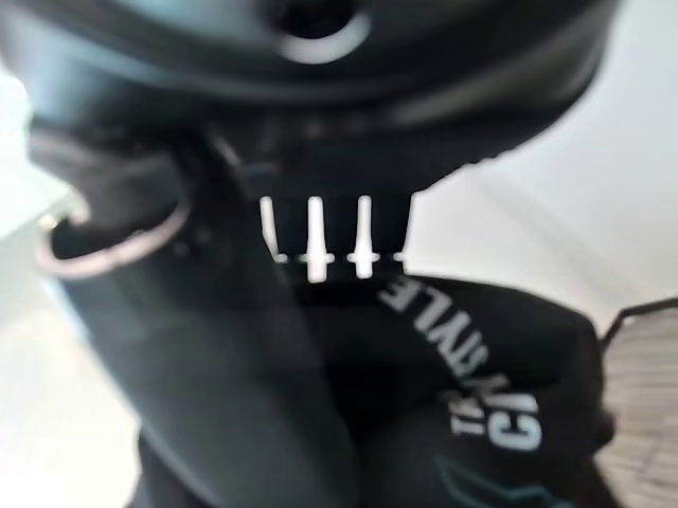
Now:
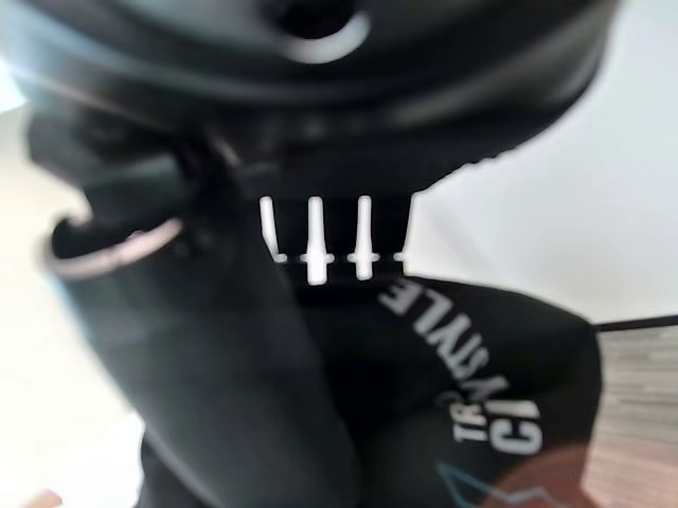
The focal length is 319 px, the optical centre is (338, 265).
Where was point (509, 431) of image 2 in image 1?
moved
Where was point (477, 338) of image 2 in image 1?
moved
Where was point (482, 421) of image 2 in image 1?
moved
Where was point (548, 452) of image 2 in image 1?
moved
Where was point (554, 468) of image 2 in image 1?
moved
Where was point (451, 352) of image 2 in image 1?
moved
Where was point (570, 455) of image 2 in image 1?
moved
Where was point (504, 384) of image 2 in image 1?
moved
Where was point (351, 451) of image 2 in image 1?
on the gripper
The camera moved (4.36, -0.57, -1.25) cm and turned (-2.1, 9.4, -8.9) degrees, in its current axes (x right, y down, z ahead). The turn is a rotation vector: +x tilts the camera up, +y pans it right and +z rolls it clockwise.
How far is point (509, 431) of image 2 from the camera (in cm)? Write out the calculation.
In image 1: it moved, so can't triangulate
Depth by eye ~ 7.2 cm
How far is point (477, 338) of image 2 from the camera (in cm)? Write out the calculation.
In image 1: it moved, so can't triangulate
Depth by eye ~ 8.0 cm
